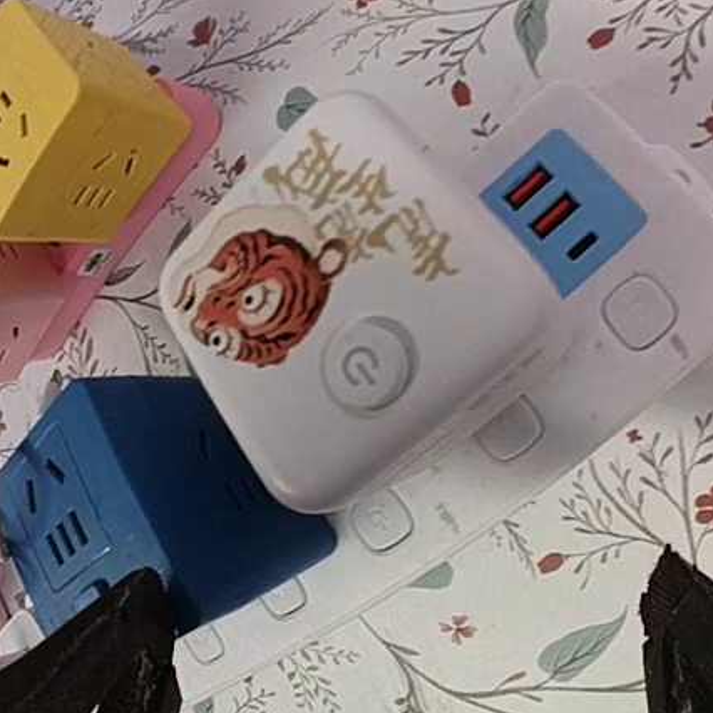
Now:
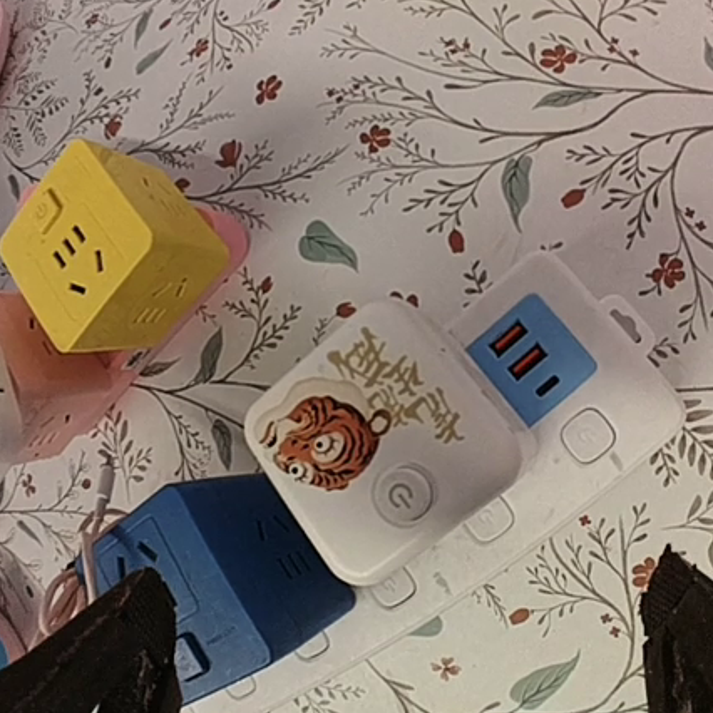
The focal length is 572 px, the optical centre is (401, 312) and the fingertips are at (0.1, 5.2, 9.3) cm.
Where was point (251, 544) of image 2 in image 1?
[190, 463]
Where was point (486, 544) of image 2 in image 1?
[505, 464]
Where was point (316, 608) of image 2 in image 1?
[279, 549]
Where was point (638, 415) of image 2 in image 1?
[705, 284]
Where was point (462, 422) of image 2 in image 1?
[455, 247]
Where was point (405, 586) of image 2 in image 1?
[400, 522]
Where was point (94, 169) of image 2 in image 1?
[24, 25]
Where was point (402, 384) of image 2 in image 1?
[364, 198]
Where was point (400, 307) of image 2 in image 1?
[363, 98]
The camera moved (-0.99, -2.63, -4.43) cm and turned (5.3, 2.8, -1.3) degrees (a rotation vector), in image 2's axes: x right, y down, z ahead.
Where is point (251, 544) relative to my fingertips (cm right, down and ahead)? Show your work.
Match in image 1: (190, 463)
Lens distortion: significant, but it mostly cancels in the depth
With the camera's turn undone = (190, 463) rotated by (-5.3, -2.8, 1.3) degrees = (147, 519)
Shift in x = 147 - 251 = -104 px
Pixels from centre = 147 - 401 = -254 px
Depth = (focal length · move right - pixels from centre · move ahead) / shift = (572 · (-0.99) - (-254) · (-4.43)) / (-104) = (-566.28 - 1125.22) / (-104) = -1691.5 / (-104) = 16.3 cm
Right of the camera ≈ -4.6 cm
Down from the camera ≈ 7.2 cm
Offset = (right, down, depth) - fingertips = (-4.6, 7.2, 16.3) - (0.1, 5.2, 9.3) = (-4.7, 2.0, 7.0) cm
Is that point where the fingertips would close? no
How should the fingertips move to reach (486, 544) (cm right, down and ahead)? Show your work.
Match in image 1: (505, 464)
Lens distortion: too large to triangulate
Depth ≈ 17.4 cm
Right of the camera ≈ 2.8 cm
Down from the camera ≈ 7.5 cm
Offset = (right, down, depth) - fingertips = (2.8, 7.5, 17.4) - (0.1, 5.2, 9.3) = (2.7, 2.3, 8.1) cm
Is that point where the fingertips would close? no
